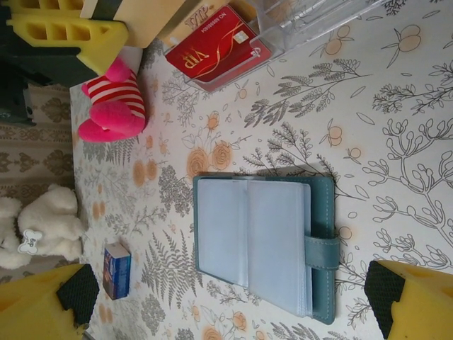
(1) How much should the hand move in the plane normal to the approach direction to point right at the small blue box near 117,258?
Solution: left by 6.8 inches, down by 9.2 inches
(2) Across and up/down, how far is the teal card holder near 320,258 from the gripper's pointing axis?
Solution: right by 2.4 inches, down by 2.4 inches
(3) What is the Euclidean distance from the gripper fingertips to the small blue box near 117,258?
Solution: around 15.4 inches
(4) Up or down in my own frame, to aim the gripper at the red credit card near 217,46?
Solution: up
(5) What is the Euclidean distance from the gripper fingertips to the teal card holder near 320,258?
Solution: around 4.4 inches
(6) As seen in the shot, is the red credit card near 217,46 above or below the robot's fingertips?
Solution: above
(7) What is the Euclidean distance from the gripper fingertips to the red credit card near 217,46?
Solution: around 7.6 inches
